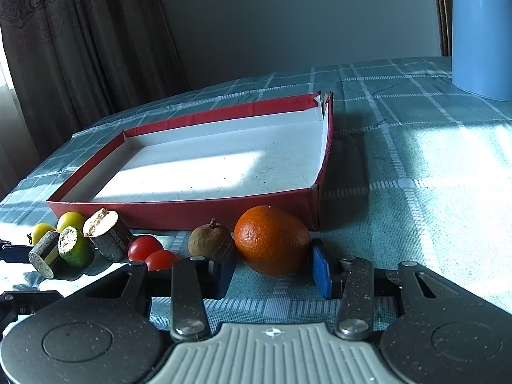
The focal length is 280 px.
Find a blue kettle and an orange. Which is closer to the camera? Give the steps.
Blue kettle: pixel (491, 40), depth ≈ 26.9 cm
Orange: pixel (272, 240), depth ≈ 12.3 cm
Depths: 12.3 < 26.9
Answer: orange
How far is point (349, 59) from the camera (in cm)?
100.2
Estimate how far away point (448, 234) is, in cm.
15.0
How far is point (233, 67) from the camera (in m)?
1.223
